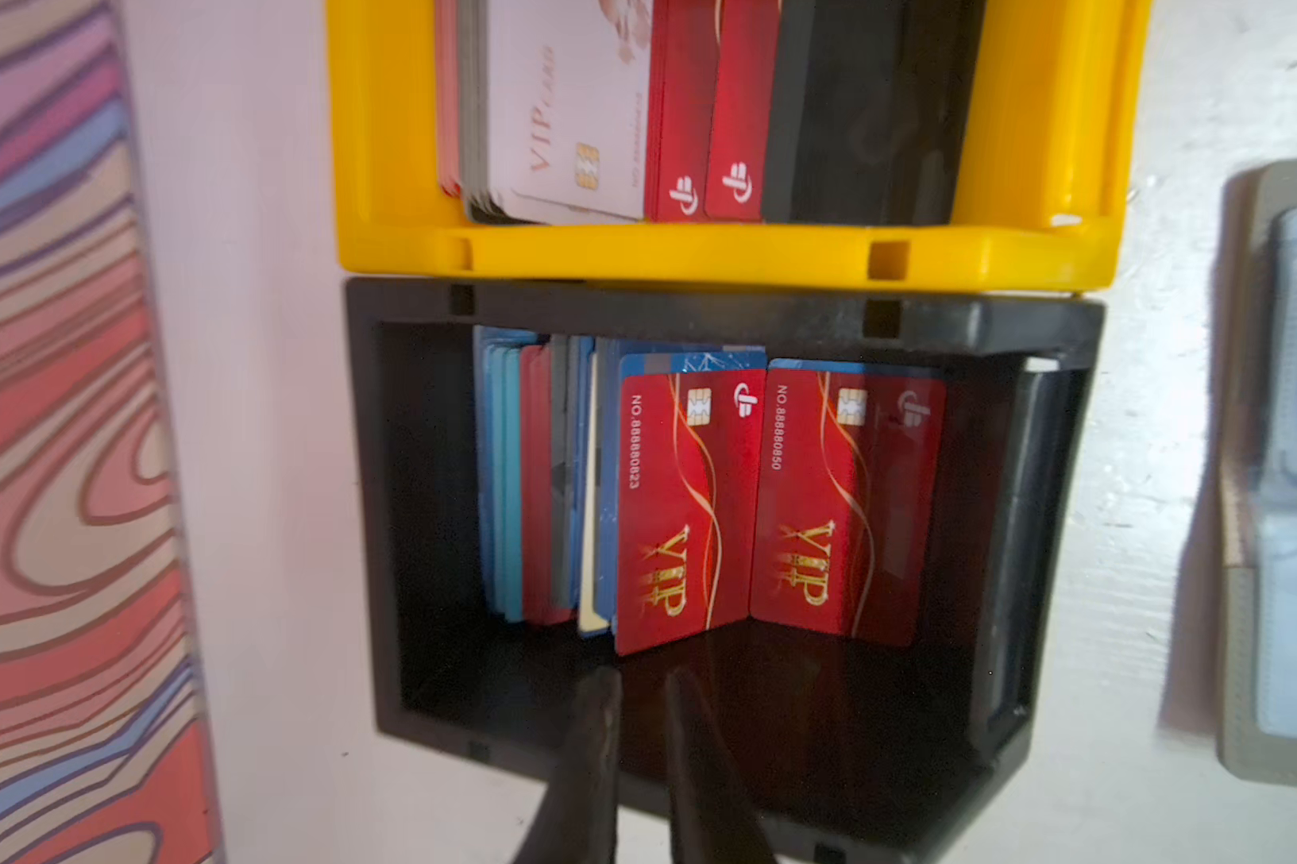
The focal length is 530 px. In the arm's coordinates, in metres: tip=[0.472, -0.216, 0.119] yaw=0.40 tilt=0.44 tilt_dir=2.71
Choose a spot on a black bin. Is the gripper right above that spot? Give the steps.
Black bin: at (699, 314)
Spot straight below the gripper: (720, 525)
Offset right in the picture ≈ 0.004 m
Offset up in the picture ≈ 0.064 m
Picture right, in the arm's axes = (cos(yaw), sin(yaw)) = (cos(0.40), sin(0.40)) = (0.921, 0.389)
Picture up, in the arm's axes = (-sin(yaw), cos(yaw)) = (-0.389, 0.921)
Move = offset right * picture right + offset up * picture up = 0.004 * (0.921, 0.389) + 0.064 * (-0.389, 0.921) = (-0.021, 0.061) m
Goal = tip + move = (0.472, -0.216) + (-0.021, 0.061) = (0.451, -0.155) m
Length of the move = sqrt((-0.021)^2 + 0.061^2) = 0.065 m
Lined up (within 0.02 m)? 0.065 >= 0.02, so no
